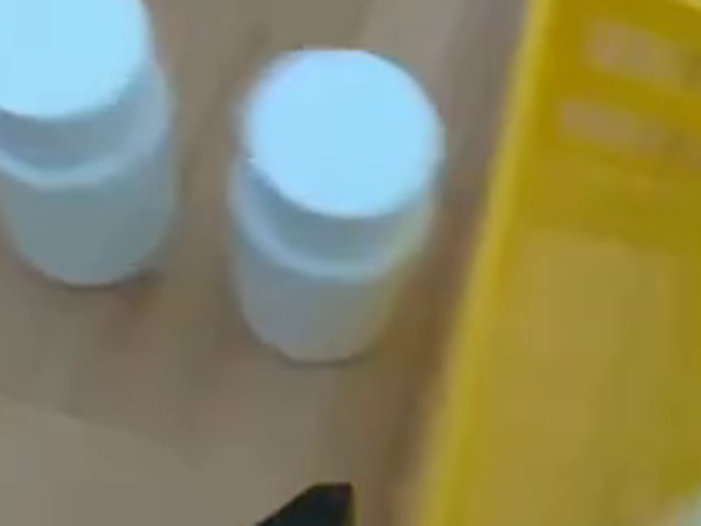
**Question:** Which is the more distant of the point at (106, 170) and the point at (75, 278)? Format: JSON
**Answer:** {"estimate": "point at (75, 278)"}

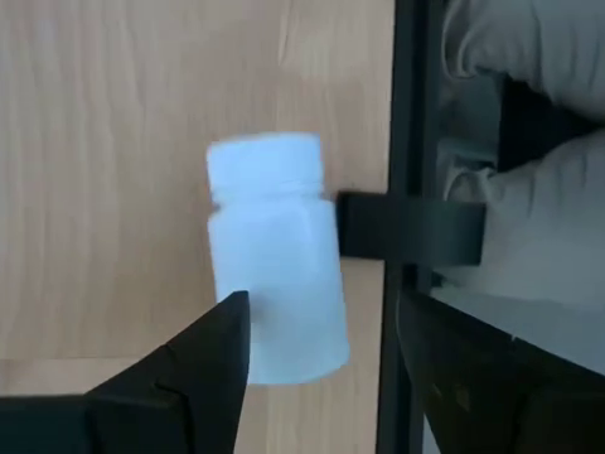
**Question:** Which is the more distant of the point at (80, 72) and the point at (440, 122)? Format: JSON
**Answer:** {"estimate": "point at (440, 122)"}

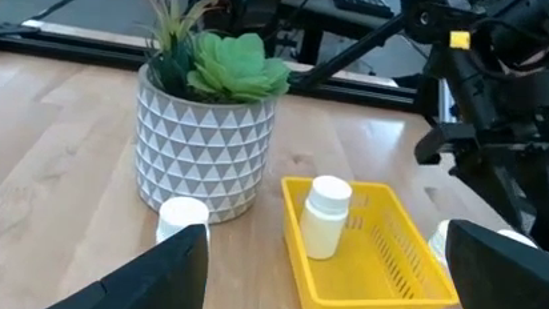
**Question:** Which is the more distant of the point at (349, 233) and the point at (351, 92)? Format: JSON
**Answer:** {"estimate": "point at (351, 92)"}

